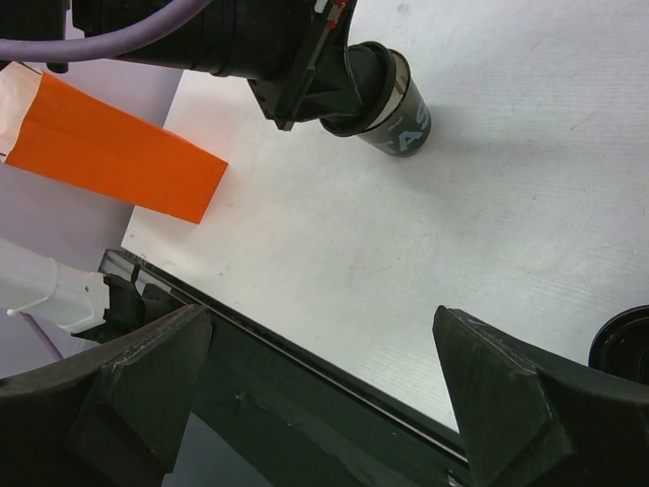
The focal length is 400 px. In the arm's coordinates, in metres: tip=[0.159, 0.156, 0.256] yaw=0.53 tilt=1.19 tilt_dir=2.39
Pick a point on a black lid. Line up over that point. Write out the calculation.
Black lid: at (621, 345)
Spot straight below the gripper: (487, 317)
Error right in the image ~ 0.095 m
Error up in the image ~ -0.022 m
Image right, in the arm's axes = (cos(yaw), sin(yaw)) = (cos(0.53), sin(0.53)) = (0.863, 0.506)
Image up, in the arm's axes = (-sin(yaw), cos(yaw)) = (-0.506, 0.863)
Move = error right * image right + error up * image up = 0.095 * (0.863, 0.506) + (-0.022) * (-0.506, 0.863) = (0.093, 0.029) m
Goal = tip + move = (0.159, 0.156) + (0.093, 0.029) = (0.252, 0.185) m
Distance to move = sqrt(0.093**2 + 0.029**2) = 0.097 m
Already lined up (within 0.02 m)? 0.097 >= 0.02, so no
